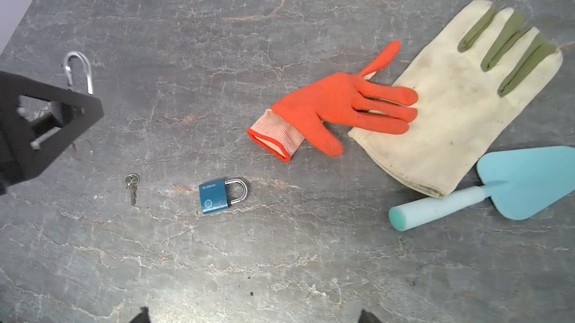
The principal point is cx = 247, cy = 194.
Operator: Please state where the blue padlock is relative to the camera as three numbers (x, y, z) in mm, using axes x right, y up, z forward.
Robot: (-48, -14, 301)
Operator: In the camera's frame, with x right, y up, z forward, what is the (x, y, z) position of the small silver key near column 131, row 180 in mm?
Robot: (-177, 14, 342)
